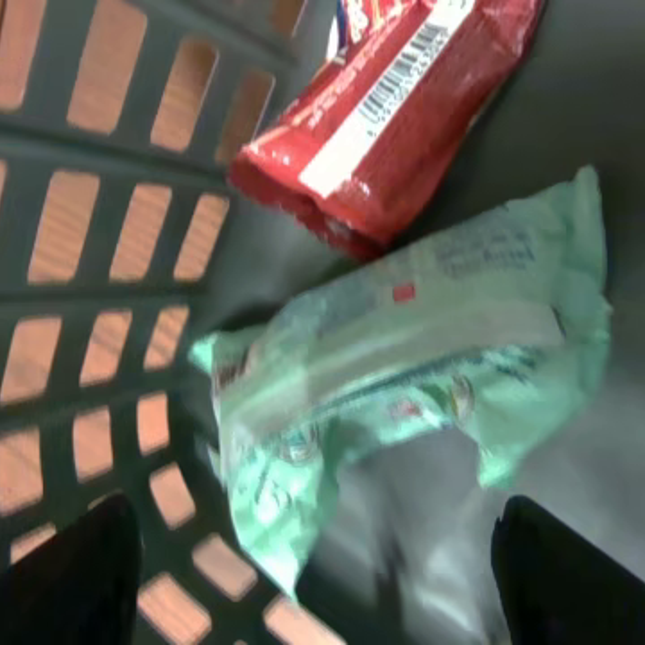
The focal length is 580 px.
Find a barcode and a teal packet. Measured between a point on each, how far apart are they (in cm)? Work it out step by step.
Barcode: pixel (409, 65), depth ≈ 13.6 cm
Teal packet: pixel (454, 339), depth ≈ 12.3 cm
Offset in the image plane ≈ 6.4 cm
Depth offset = 13.6 - 12.3 = 1.3 cm
Total distance = √(offset in the image plane² + depth offset²) = √(6.4² + 1.3²) = 6.5 cm
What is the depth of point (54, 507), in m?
0.165
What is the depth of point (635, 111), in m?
0.137
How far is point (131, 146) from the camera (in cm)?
13.5
